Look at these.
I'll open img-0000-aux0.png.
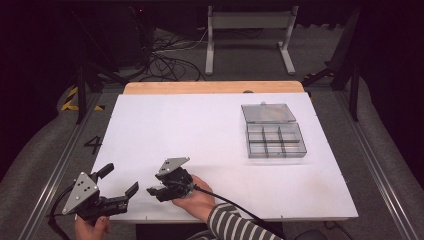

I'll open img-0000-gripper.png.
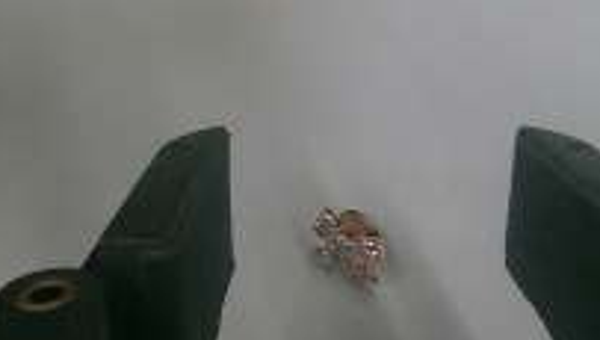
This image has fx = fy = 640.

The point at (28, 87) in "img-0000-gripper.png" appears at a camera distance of 187 mm.
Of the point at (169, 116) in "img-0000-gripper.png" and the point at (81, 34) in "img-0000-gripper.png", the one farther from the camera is the point at (81, 34) in "img-0000-gripper.png".
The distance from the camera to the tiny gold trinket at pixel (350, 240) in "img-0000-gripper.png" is 136 mm.
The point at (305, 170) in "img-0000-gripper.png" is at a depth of 154 mm.
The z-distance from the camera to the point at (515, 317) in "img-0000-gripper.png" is 125 mm.
